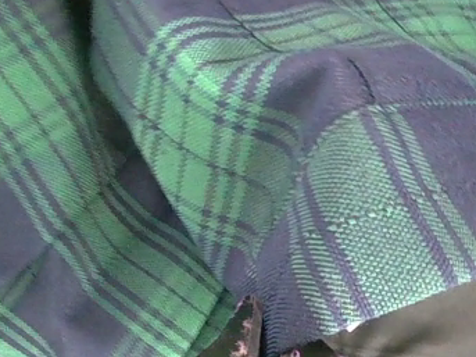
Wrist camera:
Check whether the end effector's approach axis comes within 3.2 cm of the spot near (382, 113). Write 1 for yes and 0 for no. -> 0
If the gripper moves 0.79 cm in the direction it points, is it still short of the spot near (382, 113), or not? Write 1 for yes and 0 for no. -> 1
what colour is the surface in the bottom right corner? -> greyish brown
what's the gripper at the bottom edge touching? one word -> fabric
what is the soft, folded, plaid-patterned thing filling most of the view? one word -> cloth
